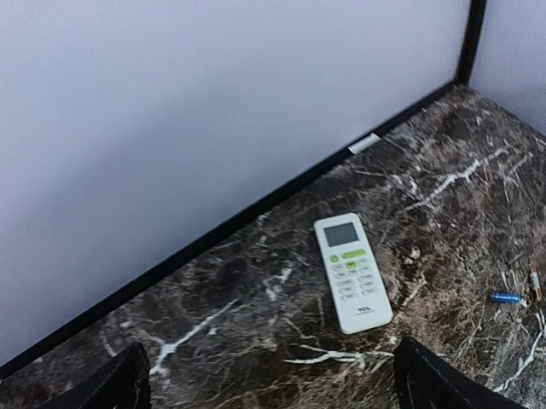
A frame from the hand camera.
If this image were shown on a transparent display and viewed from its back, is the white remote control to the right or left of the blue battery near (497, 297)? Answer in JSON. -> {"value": "right"}
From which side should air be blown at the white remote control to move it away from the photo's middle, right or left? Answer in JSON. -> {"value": "left"}
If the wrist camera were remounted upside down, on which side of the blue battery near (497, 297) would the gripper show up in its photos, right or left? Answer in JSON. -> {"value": "right"}
